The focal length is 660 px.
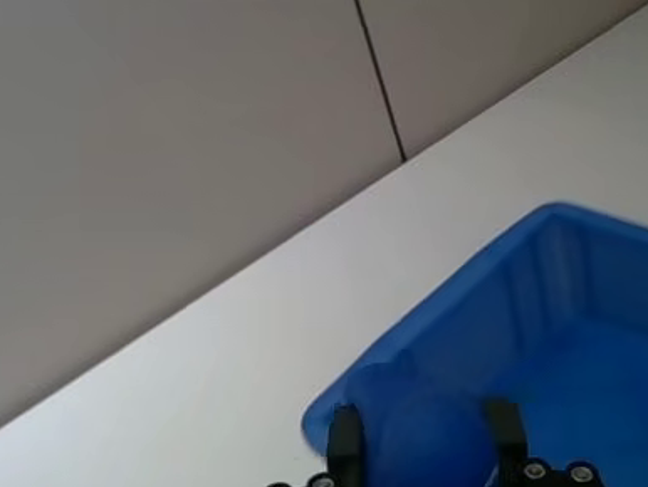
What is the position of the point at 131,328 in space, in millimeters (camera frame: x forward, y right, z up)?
(494, -135, -60)

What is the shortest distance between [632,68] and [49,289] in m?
0.517

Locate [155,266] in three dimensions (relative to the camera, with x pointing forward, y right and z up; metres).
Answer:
(0.491, -0.119, -0.015)

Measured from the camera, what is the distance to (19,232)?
438mm

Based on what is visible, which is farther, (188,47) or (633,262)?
(188,47)

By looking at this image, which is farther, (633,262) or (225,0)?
(225,0)

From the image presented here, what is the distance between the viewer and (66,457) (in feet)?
1.332

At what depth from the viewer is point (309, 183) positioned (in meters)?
0.540

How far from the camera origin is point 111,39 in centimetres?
42.6

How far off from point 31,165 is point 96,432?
0.167 meters

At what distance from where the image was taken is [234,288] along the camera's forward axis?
494 millimetres

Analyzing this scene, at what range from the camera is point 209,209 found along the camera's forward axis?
50.0 centimetres

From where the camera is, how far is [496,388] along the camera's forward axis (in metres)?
0.333

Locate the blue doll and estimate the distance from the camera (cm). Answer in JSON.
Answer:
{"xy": [425, 467], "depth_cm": 15.7}

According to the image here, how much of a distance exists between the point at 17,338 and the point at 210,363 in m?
0.130

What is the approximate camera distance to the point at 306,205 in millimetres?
544

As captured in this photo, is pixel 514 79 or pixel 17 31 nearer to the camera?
pixel 17 31

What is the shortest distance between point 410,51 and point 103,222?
279 millimetres
